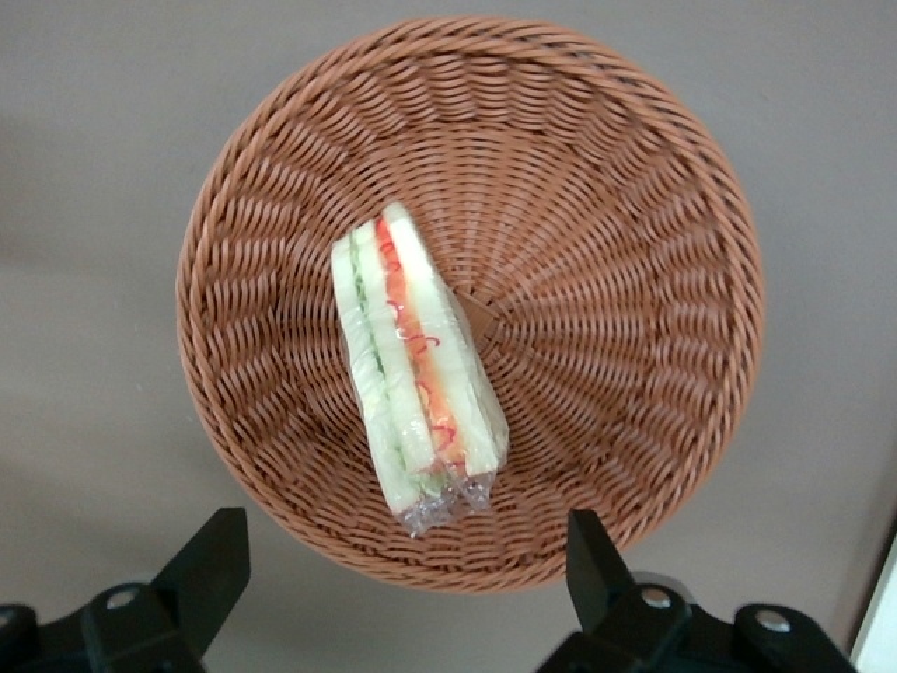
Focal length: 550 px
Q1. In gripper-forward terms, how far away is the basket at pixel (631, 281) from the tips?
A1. 0.149 m.

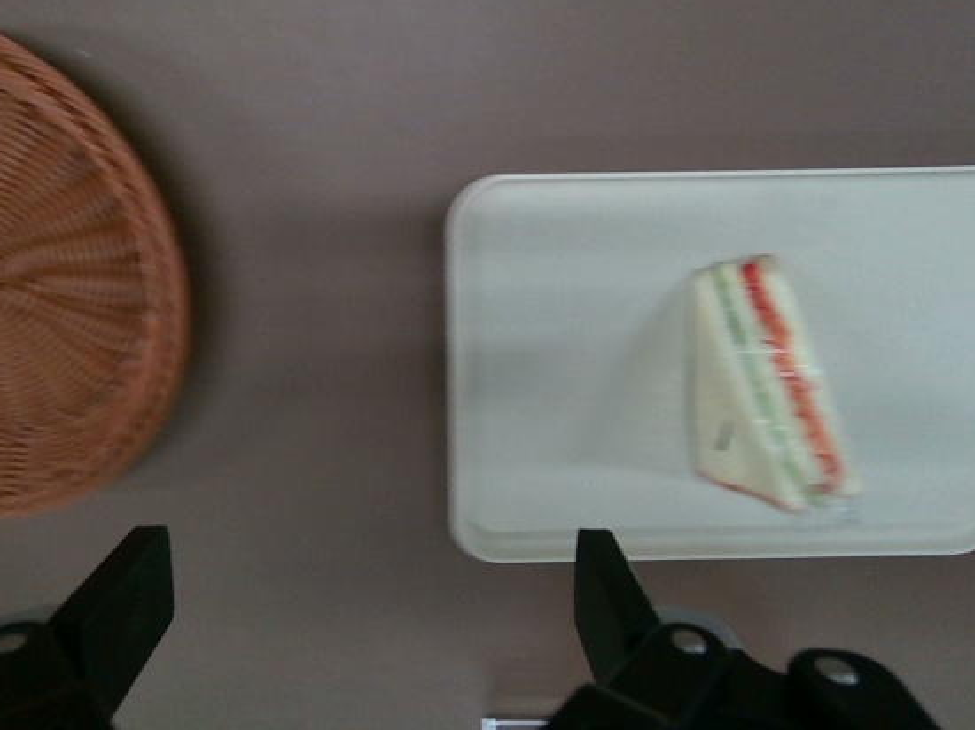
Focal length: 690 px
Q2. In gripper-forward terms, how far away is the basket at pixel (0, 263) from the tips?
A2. 0.258 m.

